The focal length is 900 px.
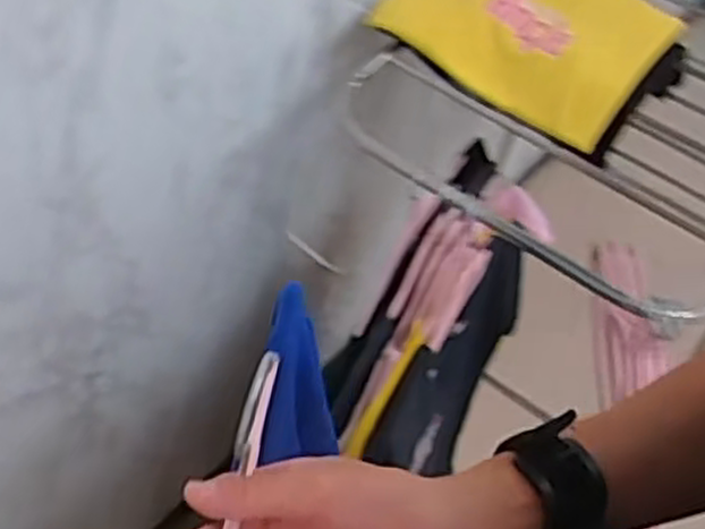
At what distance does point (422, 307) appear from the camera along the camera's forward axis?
0.927m

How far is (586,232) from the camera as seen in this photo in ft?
4.028

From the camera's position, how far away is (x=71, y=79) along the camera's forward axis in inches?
30.81

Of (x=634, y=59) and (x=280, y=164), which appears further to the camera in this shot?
(x=280, y=164)

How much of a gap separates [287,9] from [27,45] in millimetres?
330

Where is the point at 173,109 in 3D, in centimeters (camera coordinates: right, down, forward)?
(-18.0, -15.7, 90.7)

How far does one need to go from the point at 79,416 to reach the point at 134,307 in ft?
0.490

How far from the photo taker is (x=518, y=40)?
1.003 m

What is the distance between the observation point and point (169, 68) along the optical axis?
0.868 meters

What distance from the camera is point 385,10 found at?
1004mm

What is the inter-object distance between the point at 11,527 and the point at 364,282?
2.245 feet

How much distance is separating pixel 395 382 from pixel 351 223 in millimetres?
568

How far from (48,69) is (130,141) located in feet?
0.490

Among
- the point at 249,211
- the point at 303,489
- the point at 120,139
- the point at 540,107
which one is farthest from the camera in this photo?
the point at 249,211

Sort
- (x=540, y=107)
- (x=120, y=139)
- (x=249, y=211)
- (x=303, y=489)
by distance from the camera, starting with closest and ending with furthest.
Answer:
(x=303, y=489) < (x=120, y=139) < (x=540, y=107) < (x=249, y=211)

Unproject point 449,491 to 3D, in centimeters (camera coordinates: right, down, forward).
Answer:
(4.1, 9.6, 38.3)

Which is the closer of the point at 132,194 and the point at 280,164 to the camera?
the point at 132,194

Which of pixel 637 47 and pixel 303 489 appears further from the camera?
pixel 637 47

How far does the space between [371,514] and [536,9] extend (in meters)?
0.792

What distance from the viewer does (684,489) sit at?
1.453ft

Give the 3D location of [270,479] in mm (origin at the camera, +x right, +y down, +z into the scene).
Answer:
(-34, 89, 372)

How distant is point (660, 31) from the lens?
1.023 meters

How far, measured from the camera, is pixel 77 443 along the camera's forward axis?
115.7 cm
